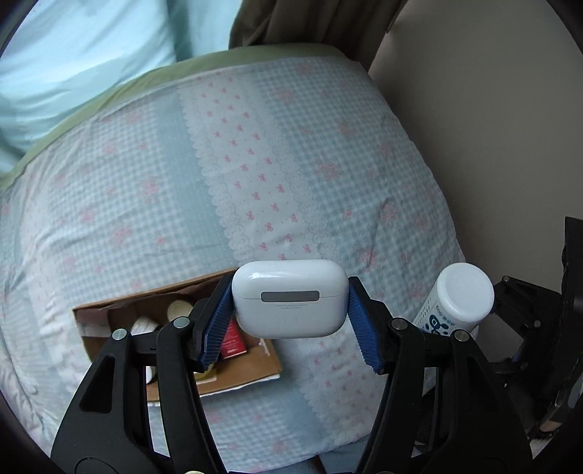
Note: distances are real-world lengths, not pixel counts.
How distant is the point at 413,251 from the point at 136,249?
576 millimetres

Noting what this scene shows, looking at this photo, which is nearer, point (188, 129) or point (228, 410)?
point (228, 410)

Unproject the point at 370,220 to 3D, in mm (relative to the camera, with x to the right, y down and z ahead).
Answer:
(162, -5, 445)

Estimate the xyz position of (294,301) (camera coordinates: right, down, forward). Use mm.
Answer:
(1, 36, 99)

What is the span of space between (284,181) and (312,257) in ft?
0.51

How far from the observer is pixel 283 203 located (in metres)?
0.42

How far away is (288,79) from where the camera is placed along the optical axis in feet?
1.57

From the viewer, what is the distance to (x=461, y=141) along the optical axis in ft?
1.63

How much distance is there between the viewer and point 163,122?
1.314ft

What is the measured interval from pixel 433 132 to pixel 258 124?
55.6cm

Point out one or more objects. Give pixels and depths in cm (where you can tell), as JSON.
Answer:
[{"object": "cardboard box", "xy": [255, 368], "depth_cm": 28.7}, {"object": "bottle", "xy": [456, 299]}, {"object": "white earbud case", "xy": [290, 299], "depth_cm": 9.9}]

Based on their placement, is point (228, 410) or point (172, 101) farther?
point (172, 101)

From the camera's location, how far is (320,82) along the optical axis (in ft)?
1.63

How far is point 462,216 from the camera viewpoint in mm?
584

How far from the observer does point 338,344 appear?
0.39m

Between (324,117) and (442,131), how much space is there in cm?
40.8

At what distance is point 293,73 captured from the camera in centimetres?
48.4

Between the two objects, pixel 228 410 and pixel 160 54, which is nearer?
pixel 228 410
